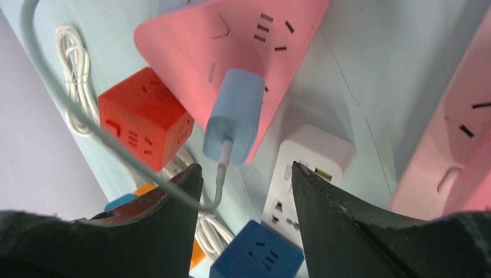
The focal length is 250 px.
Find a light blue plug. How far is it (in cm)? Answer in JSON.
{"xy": [232, 124], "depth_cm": 13.1}
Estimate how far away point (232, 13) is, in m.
0.148
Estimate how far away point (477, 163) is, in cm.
11.6
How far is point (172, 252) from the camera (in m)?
0.089
